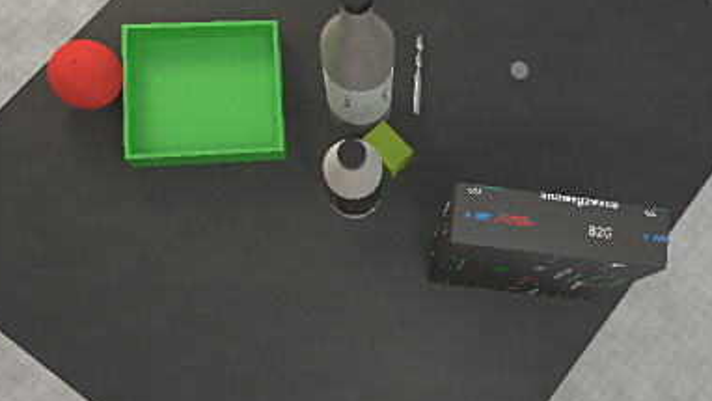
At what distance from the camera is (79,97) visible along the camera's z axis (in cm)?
98.1

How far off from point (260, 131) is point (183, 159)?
9.5 cm

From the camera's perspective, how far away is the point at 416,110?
3.344 ft

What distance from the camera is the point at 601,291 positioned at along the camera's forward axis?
2.903 ft

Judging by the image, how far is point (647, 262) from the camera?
2.303 feet

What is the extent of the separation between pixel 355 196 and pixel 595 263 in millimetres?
282

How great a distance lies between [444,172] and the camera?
3.316ft

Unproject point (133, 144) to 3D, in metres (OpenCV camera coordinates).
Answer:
(-0.255, -0.064, 1.006)

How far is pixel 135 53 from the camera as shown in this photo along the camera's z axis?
1047 millimetres

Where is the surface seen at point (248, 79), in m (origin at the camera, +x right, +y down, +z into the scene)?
(-0.127, -0.147, 1.038)

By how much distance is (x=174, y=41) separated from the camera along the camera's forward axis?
1.050m

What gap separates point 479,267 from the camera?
2.704 ft

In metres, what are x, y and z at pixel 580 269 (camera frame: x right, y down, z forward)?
(0.216, 0.066, 0.761)

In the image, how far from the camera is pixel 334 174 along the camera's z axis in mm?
871
